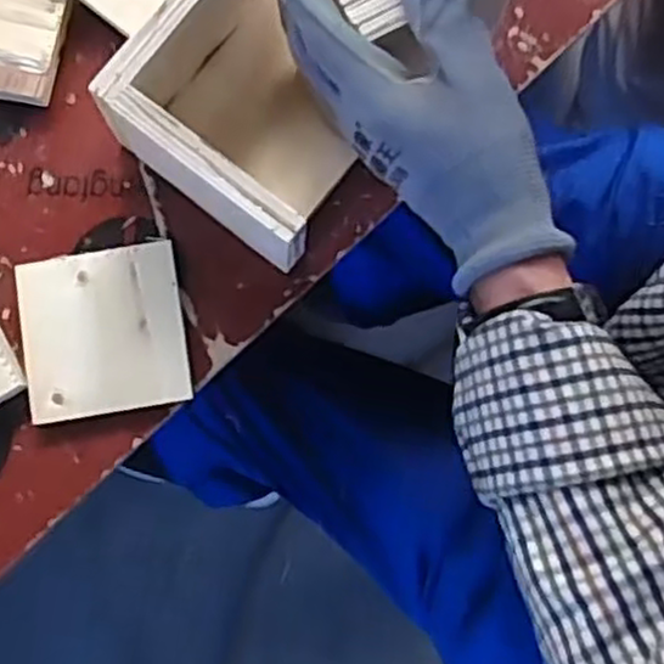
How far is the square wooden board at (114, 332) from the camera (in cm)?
49.6
